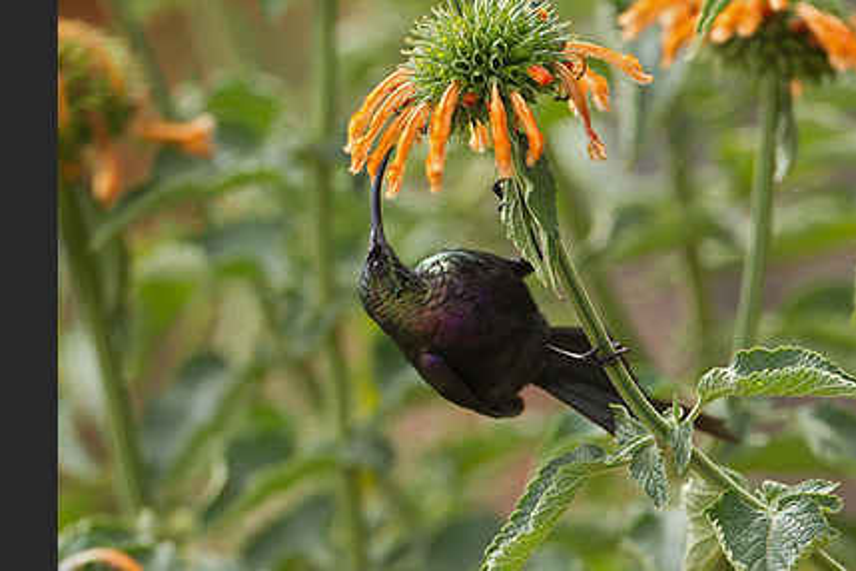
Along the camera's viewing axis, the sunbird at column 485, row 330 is 52.2 cm out.
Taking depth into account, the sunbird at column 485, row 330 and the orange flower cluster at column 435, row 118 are 5.8 cm apart.
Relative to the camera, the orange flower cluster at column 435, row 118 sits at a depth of 50.6 cm.
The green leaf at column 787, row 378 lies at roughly 51.4 cm from the camera.
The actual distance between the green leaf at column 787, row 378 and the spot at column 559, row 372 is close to 6.4 cm.
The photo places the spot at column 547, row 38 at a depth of 52.4 cm.
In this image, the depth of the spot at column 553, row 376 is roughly 53.9 cm.
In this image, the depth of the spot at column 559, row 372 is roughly 53.9 cm.
